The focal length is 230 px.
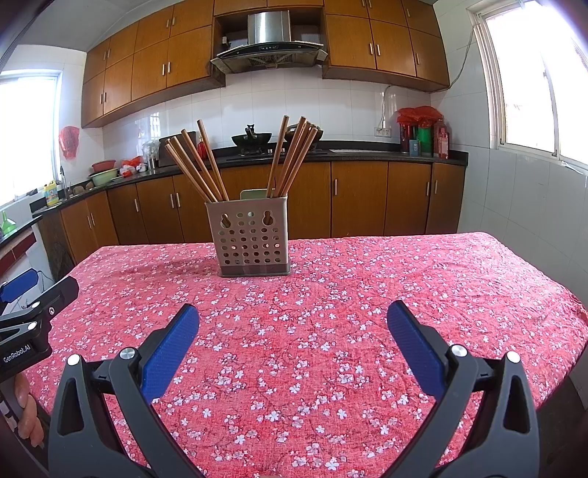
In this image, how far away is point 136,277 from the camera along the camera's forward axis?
37.9 centimetres

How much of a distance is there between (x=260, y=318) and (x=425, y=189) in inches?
63.73

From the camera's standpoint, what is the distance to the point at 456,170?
1.38m

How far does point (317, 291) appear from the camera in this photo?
1.124ft

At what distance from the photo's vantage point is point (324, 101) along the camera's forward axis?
171.6 centimetres

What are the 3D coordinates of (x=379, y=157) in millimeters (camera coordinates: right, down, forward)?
(577, -543, 1380)

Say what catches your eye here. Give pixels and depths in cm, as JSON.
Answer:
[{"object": "dark kitchen counter", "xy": [368, 156], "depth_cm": 137.9}, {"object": "wok", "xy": [252, 140], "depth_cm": 148.3}]

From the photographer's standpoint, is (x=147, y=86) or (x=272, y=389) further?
(x=147, y=86)

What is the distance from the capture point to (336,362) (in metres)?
0.22

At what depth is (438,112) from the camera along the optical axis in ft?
4.96

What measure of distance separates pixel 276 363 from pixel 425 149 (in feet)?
6.68

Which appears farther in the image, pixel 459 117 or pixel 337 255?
pixel 459 117

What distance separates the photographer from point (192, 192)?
146.4 cm

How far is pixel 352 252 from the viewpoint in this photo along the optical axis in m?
0.46

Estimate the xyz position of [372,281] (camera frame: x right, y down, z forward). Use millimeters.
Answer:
(131, 72, 360)

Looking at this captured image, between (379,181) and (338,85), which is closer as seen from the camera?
(379,181)

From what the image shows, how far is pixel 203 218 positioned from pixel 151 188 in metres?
0.49

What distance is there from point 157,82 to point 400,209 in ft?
7.17
